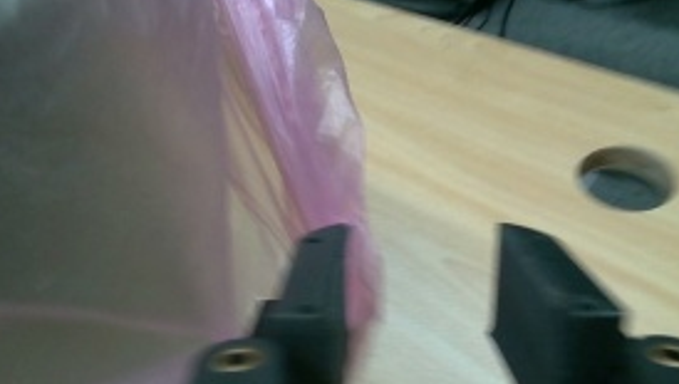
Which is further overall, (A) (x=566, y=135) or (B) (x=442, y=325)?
(A) (x=566, y=135)

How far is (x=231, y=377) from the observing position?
0.201ft

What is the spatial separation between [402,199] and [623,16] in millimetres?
1535

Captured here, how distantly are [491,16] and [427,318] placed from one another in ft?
5.115

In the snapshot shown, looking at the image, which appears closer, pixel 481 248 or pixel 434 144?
pixel 481 248

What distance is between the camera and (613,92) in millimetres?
328

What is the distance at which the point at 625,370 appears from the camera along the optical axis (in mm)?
65

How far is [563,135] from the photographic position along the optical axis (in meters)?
0.309

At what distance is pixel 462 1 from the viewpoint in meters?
1.614

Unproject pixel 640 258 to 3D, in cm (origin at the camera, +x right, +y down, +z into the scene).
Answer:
(14.2, 3.1, 24.2)

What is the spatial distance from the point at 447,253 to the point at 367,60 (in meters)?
0.185

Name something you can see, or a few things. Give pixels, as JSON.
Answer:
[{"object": "bag", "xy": [102, 144]}]

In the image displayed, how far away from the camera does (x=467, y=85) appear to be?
357 mm

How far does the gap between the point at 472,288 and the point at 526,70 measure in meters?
0.179

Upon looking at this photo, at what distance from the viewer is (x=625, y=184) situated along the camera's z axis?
276 mm

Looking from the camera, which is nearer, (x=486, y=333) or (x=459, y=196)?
(x=486, y=333)

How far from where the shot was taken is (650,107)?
1.025ft

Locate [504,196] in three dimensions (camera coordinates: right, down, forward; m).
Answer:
(0.089, 0.003, 0.284)
